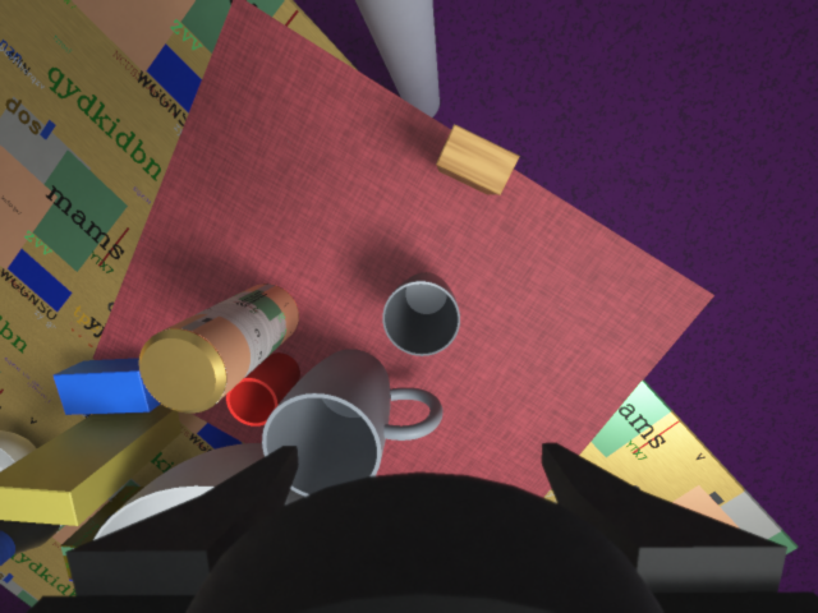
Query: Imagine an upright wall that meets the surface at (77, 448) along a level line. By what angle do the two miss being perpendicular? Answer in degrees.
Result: 90 deg
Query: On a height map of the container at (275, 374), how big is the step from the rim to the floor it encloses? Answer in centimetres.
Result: 5.6 cm
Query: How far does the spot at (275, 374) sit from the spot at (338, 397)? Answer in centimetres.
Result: 9.3 cm
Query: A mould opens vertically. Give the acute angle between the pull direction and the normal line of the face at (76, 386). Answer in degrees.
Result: 0 deg
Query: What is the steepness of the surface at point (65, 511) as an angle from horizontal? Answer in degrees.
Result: 1 deg
